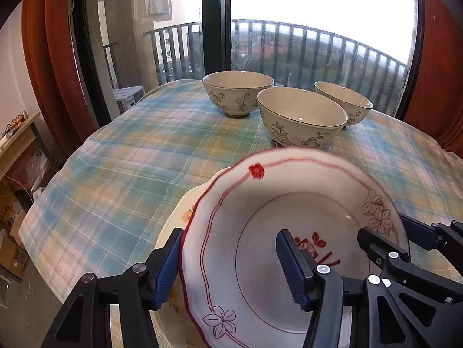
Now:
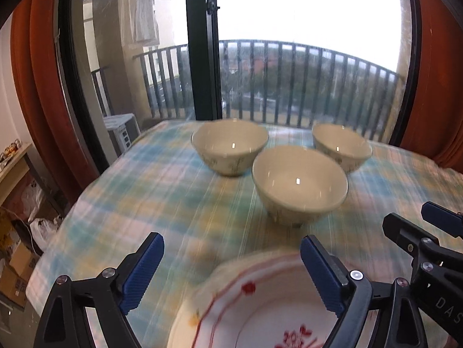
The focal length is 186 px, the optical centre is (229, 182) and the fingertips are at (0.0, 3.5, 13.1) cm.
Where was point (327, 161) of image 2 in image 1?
[328, 100]
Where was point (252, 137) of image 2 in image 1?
[259, 81]
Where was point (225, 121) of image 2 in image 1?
[234, 71]
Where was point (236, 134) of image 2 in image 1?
[243, 79]
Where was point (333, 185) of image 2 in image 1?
[333, 115]
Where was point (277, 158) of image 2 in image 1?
[282, 94]
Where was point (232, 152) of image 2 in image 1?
[239, 87]
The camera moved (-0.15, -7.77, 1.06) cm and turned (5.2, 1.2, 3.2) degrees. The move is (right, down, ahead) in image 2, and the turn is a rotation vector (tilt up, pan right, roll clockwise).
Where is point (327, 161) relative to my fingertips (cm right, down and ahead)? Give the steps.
Same point in image 1: (328, 100)
Lens distortion: too large to triangulate
Depth by eye ~ 23.7 cm
Right of the camera ~ 13.8 cm
Down from the camera ~ -3.0 cm
Offset = (right, down, depth) - fingertips = (13.8, -3.0, 23.7) - (0.0, 3.5, 13.1) = (13.8, -6.5, 10.6) cm
Is that point where the fingertips would close? no
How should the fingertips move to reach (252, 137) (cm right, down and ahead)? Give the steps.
Same point in image 1: (259, 81)
Lens distortion: too large to triangulate
Depth by eye ~ 32.2 cm
Right of the camera = (x - centre x) * depth / focal length = (252 - 229) * 32.2 / 186 = 4.0 cm
Down from the camera = (y - centre y) * depth / focal length = (137 - 182) * 32.2 / 186 = -7.8 cm
Offset = (right, down, depth) - fingertips = (4.0, -7.8, 32.2) - (0.0, 3.5, 13.1) = (4.0, -11.3, 19.1) cm
Is that point where the fingertips would close? no
